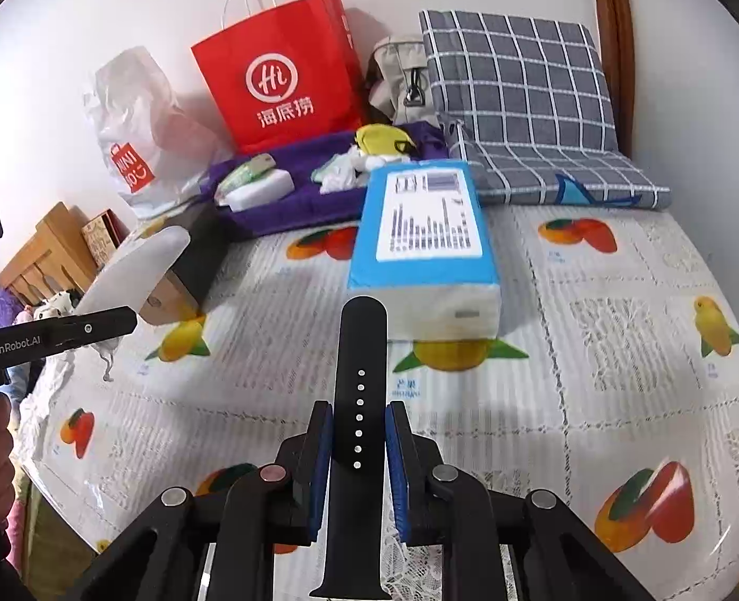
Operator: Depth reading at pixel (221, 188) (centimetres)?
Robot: 41.4cm.
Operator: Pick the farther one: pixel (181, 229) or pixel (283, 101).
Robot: Pixel (283, 101).
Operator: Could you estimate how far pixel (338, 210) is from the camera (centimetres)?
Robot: 32.6cm.
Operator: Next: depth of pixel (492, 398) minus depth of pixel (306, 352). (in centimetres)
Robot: -5.4cm.
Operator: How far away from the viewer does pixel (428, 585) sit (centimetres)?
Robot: 11.5cm.
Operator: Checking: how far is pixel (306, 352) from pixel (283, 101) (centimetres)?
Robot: 42.1cm.
